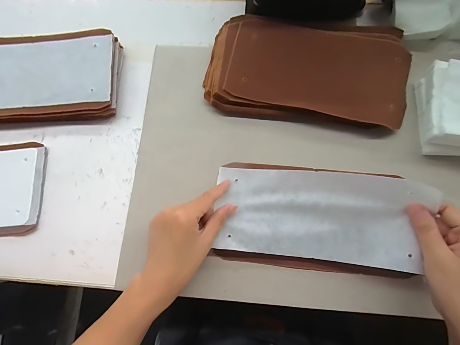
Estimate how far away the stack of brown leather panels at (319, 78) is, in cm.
37.1
